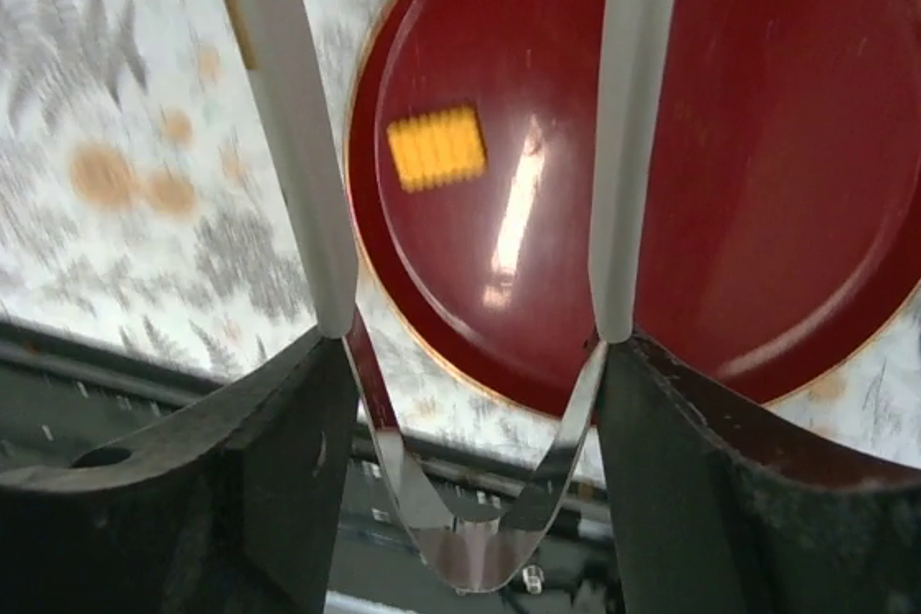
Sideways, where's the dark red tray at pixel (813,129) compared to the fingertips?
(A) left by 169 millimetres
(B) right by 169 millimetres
(B)
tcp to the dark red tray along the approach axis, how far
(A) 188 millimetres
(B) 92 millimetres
(A)
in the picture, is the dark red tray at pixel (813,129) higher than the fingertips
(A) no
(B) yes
(B)
